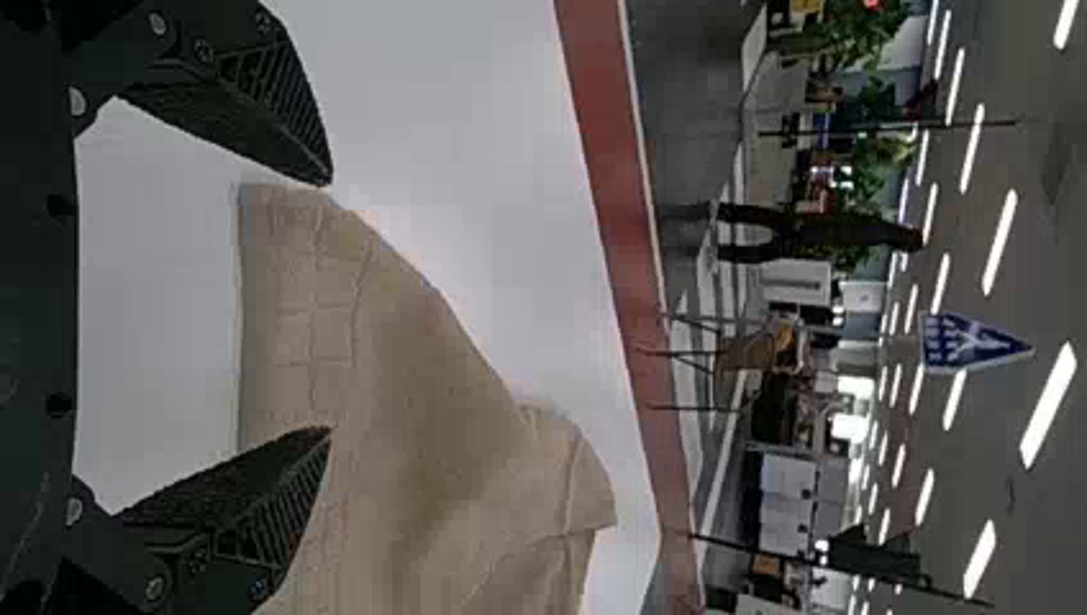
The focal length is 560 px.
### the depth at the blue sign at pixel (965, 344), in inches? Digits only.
119.1

